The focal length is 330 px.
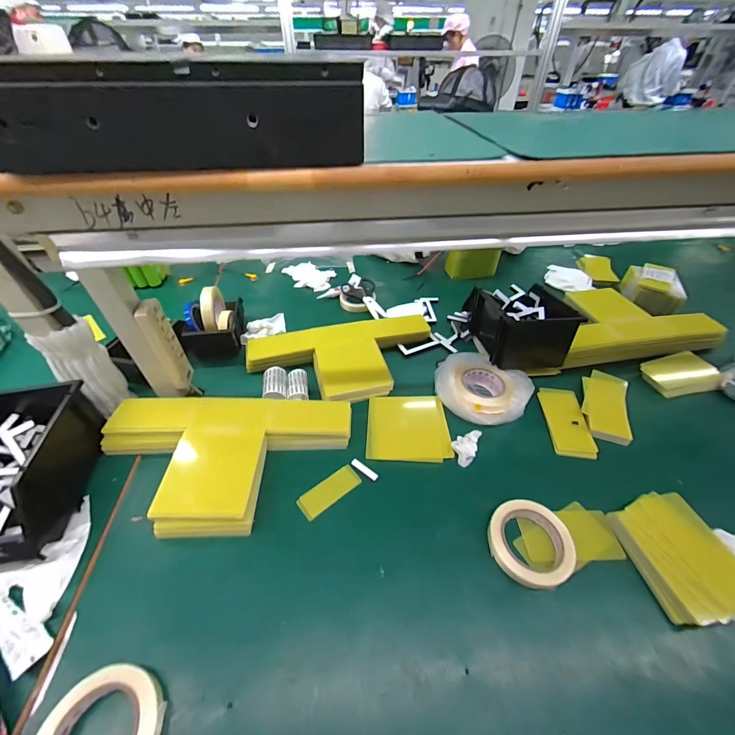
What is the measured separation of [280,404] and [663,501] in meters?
0.619

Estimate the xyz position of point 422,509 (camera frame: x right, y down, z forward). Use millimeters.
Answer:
(86, 221, 519)

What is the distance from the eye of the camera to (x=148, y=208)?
0.336m

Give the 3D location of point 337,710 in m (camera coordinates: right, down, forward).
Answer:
(-0.033, 0.369, 0.359)

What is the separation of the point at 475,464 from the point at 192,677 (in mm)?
470

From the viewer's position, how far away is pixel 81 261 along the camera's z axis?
1.189ft

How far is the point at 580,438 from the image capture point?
61.4cm

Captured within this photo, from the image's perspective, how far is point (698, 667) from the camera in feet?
1.248

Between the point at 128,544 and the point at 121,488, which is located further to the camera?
the point at 121,488

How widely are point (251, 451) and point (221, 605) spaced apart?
0.685 ft

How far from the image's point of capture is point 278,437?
1.910 feet

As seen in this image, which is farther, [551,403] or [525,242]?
[525,242]

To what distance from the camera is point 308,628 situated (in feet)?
1.353

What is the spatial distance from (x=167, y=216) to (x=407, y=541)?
0.510m

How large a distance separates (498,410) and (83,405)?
0.723 meters

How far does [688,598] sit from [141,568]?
2.329ft

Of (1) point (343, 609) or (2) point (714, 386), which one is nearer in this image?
(1) point (343, 609)

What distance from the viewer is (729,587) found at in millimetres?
429

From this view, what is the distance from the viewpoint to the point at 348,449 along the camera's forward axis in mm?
594

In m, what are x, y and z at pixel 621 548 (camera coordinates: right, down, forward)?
(0.364, 0.259, 0.477)

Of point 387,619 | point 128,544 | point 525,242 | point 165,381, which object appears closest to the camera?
point 387,619

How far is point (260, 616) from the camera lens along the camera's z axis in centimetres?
42.0

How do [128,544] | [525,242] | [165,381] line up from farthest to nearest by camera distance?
[525,242] → [165,381] → [128,544]
